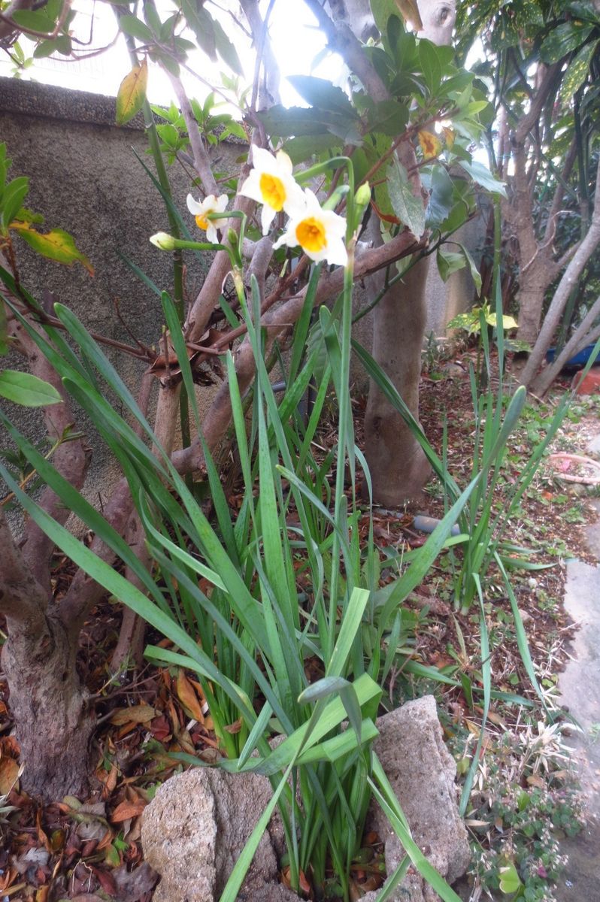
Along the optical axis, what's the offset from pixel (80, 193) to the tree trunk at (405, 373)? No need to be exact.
132 millimeters
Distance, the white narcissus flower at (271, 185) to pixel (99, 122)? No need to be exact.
468 millimeters
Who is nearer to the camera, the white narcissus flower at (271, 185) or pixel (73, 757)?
The white narcissus flower at (271, 185)
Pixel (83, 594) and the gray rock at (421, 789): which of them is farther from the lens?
Pixel (83, 594)
